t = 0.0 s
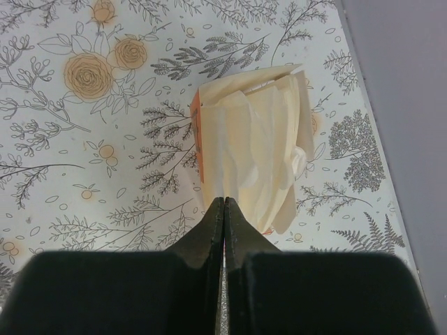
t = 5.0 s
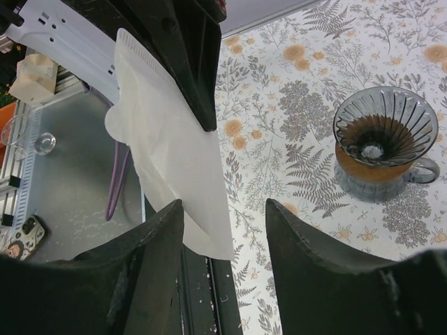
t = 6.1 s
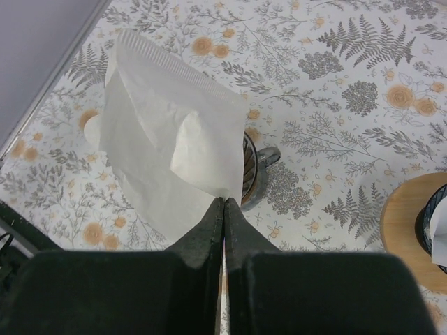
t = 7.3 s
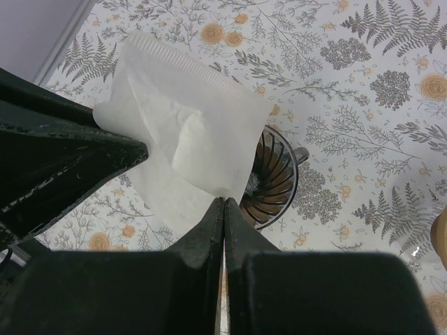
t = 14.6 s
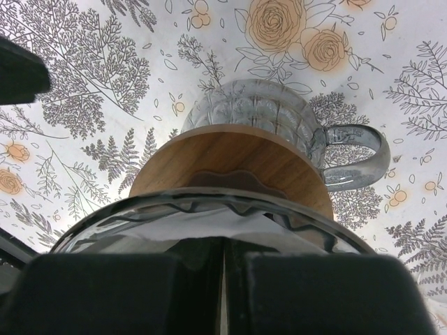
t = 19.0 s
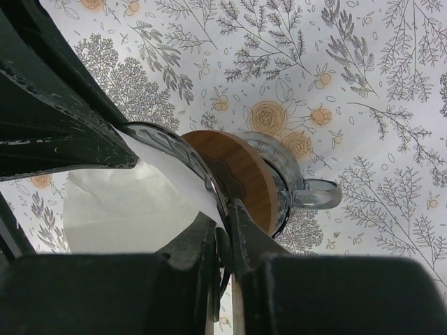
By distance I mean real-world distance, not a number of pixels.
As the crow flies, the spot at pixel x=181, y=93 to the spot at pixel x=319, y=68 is 148 mm.
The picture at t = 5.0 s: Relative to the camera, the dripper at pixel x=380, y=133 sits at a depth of 375 mm.
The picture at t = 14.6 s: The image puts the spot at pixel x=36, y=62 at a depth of 76 mm.
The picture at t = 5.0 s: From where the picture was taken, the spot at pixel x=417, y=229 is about 409 mm away.
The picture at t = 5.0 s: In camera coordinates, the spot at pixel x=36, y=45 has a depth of 372 mm.
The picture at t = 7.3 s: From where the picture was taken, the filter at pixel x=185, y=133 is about 131 mm away.
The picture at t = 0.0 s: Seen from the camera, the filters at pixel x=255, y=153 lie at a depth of 151 mm.
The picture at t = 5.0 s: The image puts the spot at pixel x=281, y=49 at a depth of 620 mm.
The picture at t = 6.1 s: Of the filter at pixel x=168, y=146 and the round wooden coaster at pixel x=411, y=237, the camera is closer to the filter.
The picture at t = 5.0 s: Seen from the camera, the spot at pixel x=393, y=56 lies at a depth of 527 mm.
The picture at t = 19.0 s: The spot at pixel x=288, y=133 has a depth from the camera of 290 mm.
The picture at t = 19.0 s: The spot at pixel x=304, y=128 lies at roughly 288 mm from the camera.
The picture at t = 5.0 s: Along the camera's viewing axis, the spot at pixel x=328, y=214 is 457 mm out.
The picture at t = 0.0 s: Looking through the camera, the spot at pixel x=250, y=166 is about 153 mm away.
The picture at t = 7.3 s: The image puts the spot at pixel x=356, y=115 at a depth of 413 mm.
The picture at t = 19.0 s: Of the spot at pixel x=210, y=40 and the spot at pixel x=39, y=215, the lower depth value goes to the spot at pixel x=210, y=40.
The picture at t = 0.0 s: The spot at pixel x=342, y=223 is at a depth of 296 mm.
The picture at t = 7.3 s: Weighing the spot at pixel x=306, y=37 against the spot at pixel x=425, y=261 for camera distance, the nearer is the spot at pixel x=425, y=261.
